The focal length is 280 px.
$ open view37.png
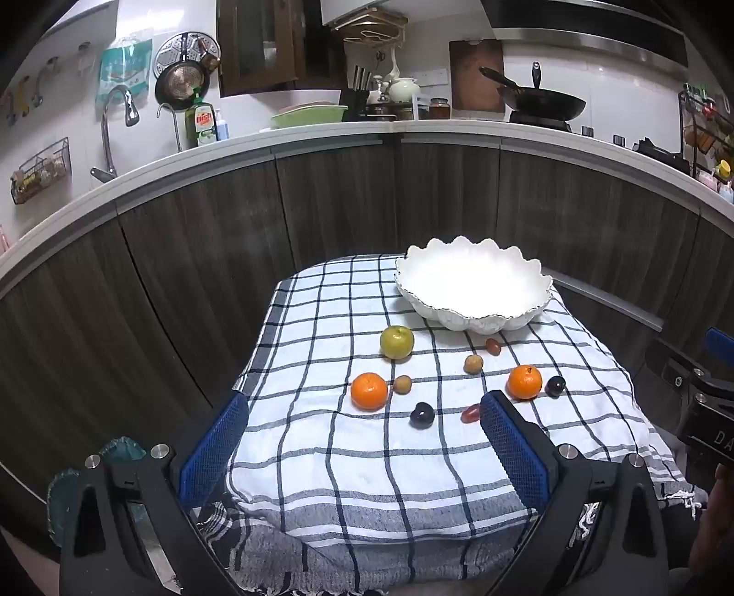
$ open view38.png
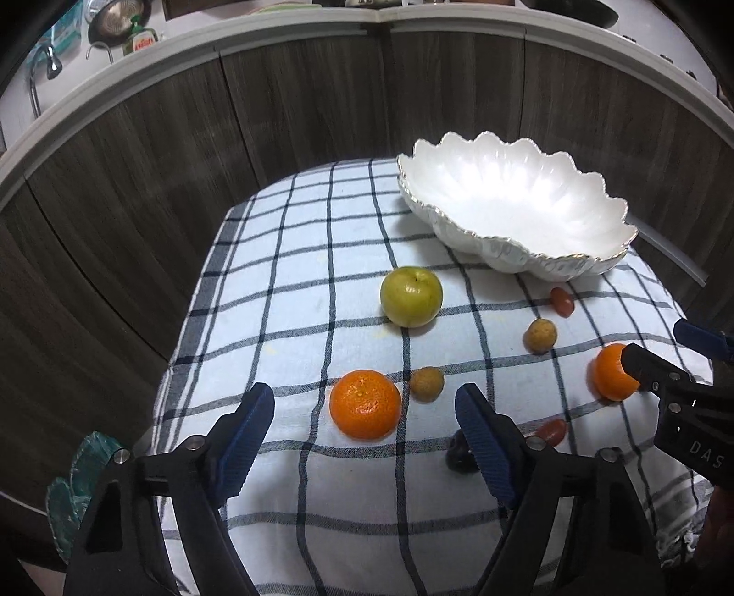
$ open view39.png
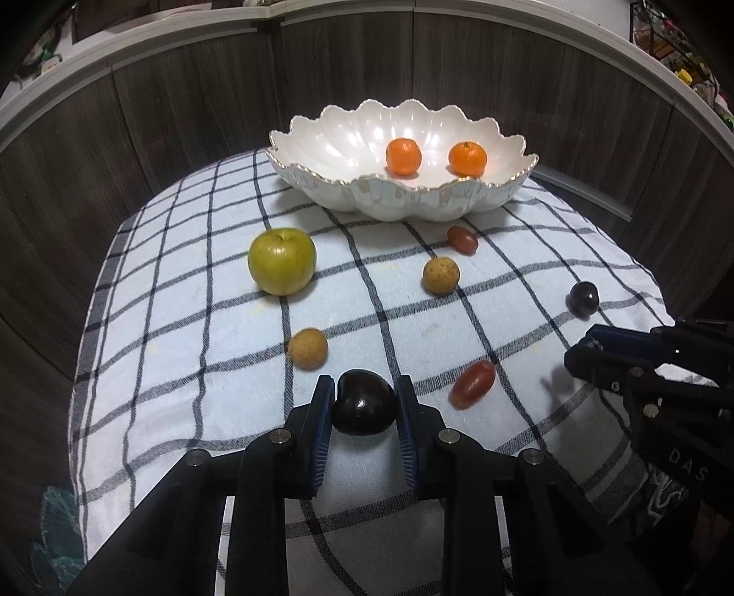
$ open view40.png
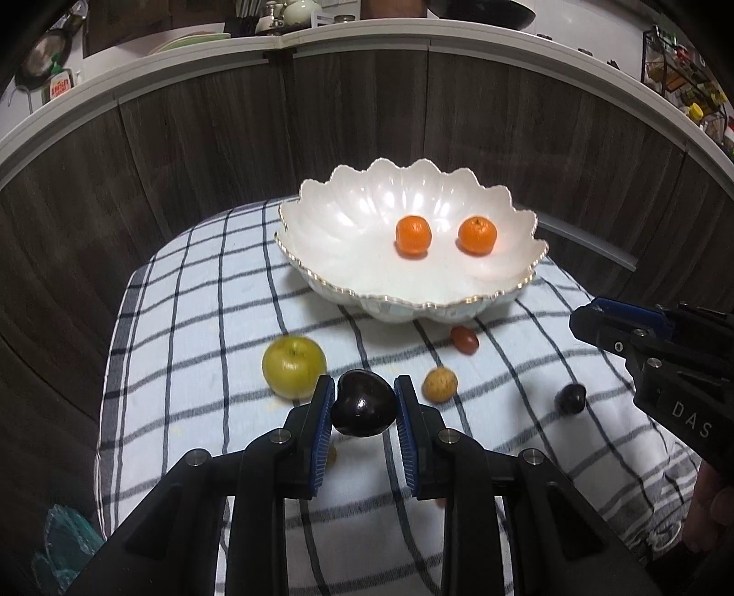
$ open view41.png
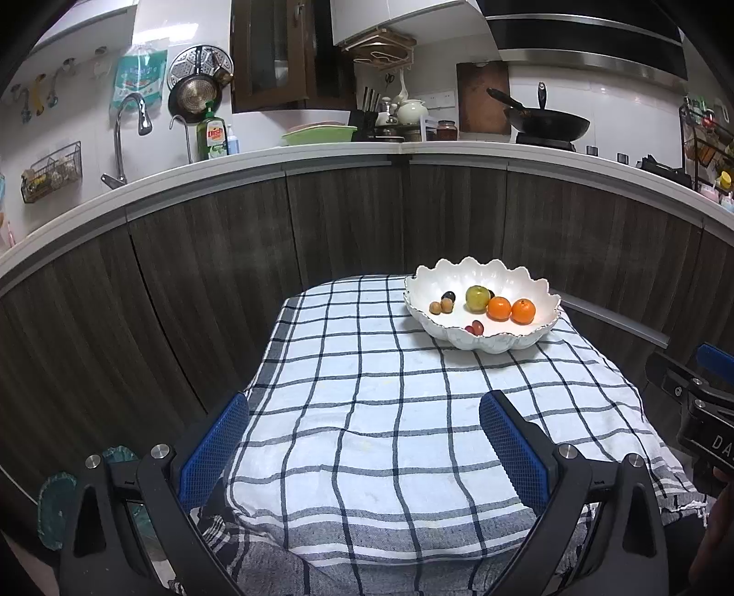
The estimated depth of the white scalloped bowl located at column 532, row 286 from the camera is nineteen inches.
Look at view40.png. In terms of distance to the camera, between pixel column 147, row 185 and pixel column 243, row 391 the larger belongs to pixel column 147, row 185.
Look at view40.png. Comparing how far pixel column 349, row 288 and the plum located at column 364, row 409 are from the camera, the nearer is the plum located at column 364, row 409.
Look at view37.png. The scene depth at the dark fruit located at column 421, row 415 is eleven inches.
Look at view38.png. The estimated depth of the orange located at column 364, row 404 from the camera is six inches.
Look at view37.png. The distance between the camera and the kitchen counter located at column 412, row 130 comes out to twenty-nine inches.
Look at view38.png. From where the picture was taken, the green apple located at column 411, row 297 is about eight inches away.
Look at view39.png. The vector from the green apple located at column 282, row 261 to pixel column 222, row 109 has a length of twenty-four inches.
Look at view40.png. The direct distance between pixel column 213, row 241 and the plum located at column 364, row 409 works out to fourteen inches.
